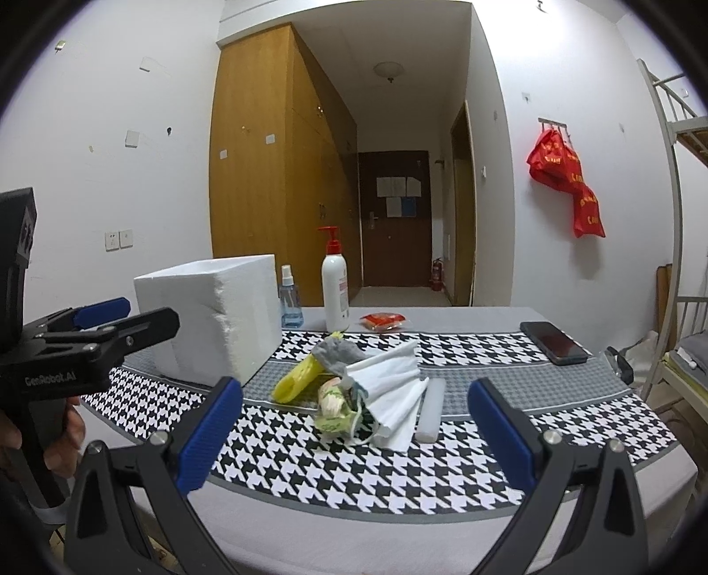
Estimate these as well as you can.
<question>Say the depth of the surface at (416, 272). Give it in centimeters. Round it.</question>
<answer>394</answer>
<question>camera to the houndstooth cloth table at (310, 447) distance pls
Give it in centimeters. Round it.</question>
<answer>23</answer>
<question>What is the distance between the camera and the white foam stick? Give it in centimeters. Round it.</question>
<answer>27</answer>
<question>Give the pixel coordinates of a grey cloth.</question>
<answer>(336, 353)</answer>
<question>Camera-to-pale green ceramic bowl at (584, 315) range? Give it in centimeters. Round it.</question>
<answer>pale green ceramic bowl not visible</answer>
